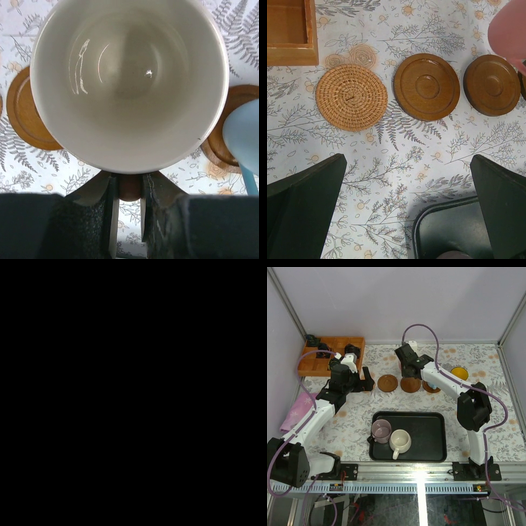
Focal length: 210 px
Prompt: which one closer to camera, point 524,14 or the woven coaster at 351,97? Use a full sentence.
Response: Between point 524,14 and the woven coaster at 351,97, the one that comes first in depth is point 524,14.

Prompt: does point 501,146 sit further than 0.5 metres away from the lens
Response: no

Prompt: Depth reading at point 445,58? In metres, please. Use a full sentence.
Response: From the lens, point 445,58 is about 0.353 metres away.

Prompt: Work out how far point 457,184 is from the camera's viewpoint. In metres, please. Use a full sentence.
Response: In this image, the depth of point 457,184 is roughly 0.323 metres.

Prompt: Could you estimate how far point 401,204 is from the camera? In metres, please. Use a full sentence.
Response: Along the camera's viewing axis, point 401,204 is 0.302 metres out.

Prompt: Check whether the distance from the camera to point 412,191 is below 0.1 metres.
Response: no

Prompt: How far does the camera sit from point 330,64? In metres, please. Use a full sentence.
Response: The range from the camera to point 330,64 is 0.313 metres.

